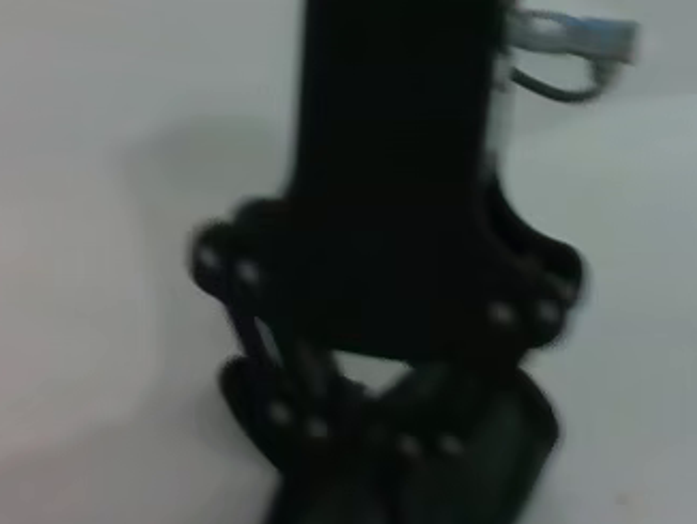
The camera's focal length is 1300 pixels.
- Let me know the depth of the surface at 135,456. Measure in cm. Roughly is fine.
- 39 centimetres.
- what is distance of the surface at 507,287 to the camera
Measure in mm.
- 296 millimetres.
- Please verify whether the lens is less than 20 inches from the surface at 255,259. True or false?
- True.
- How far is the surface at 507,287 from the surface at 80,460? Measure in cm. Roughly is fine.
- 16 centimetres.
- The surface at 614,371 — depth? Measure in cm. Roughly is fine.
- 40 centimetres.
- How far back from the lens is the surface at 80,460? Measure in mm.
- 390 millimetres.
